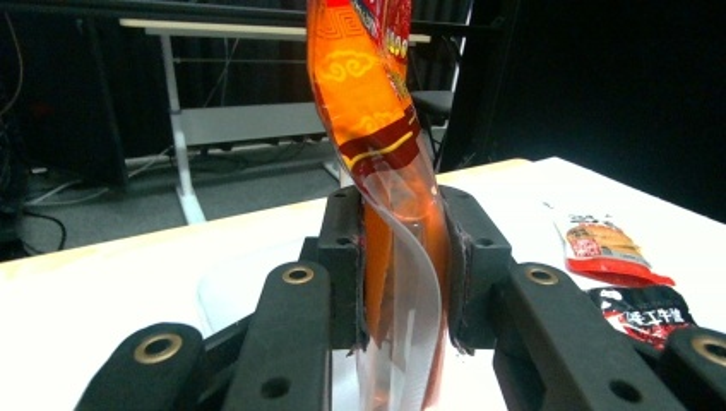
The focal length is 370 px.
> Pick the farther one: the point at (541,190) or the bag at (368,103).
The point at (541,190)
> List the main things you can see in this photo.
A black gripper, an orange and clear plastic package, two small snack packets, a white tabletop, and another table with light grey legs in the background are visible.
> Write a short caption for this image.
Robot gripper holding an orange package
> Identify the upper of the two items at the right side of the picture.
It is a small snack packet with a clear-and-red wrapper.
